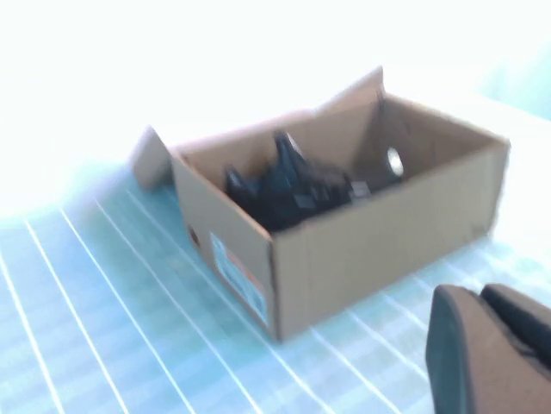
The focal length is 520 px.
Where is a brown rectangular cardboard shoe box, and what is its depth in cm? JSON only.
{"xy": [295, 276], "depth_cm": 48.4}
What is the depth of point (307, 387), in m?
0.473
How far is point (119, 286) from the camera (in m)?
0.619
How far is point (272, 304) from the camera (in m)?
0.499
